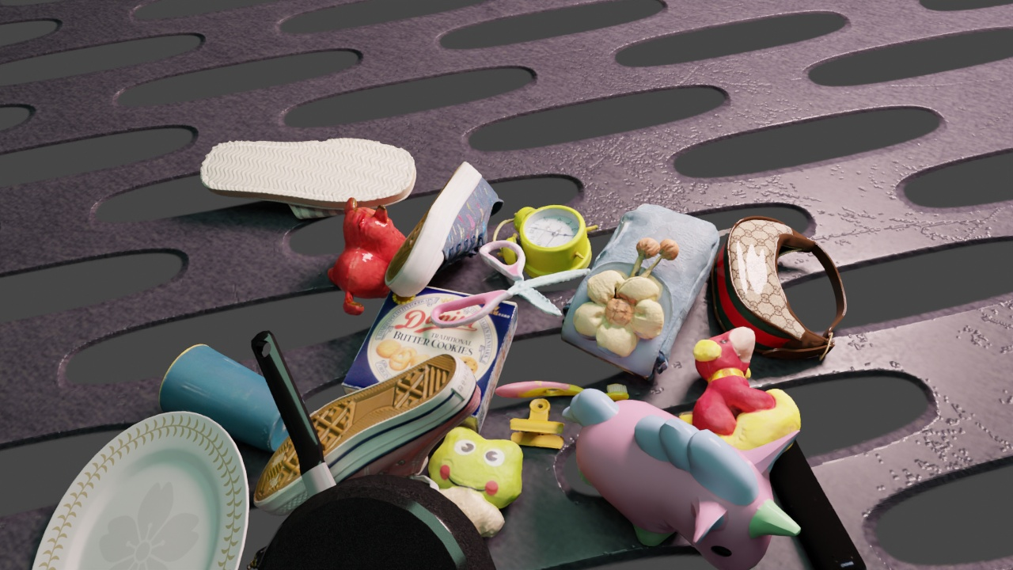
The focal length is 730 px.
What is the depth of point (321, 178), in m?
0.91
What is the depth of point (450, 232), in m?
0.78
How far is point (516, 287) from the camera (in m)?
0.75
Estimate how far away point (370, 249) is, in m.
0.77
